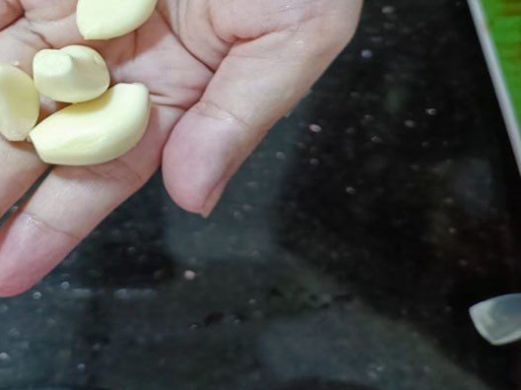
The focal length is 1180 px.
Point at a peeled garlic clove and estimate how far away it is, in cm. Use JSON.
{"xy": [95, 127], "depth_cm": 32.6}
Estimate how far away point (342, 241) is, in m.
0.409
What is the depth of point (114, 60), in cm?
35.8
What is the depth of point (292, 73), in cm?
32.4
